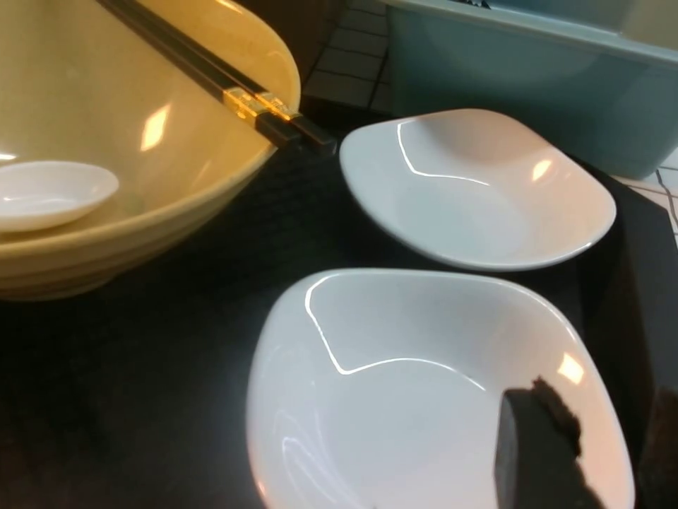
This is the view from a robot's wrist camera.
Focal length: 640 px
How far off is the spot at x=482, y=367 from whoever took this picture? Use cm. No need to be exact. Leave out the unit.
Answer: 25
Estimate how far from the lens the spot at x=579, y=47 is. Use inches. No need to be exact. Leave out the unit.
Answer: 12
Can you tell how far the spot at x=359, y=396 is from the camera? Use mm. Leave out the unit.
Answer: 244
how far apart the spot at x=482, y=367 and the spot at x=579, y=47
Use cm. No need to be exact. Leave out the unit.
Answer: 16
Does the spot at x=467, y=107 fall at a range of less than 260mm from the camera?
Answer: No
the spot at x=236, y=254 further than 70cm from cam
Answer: No
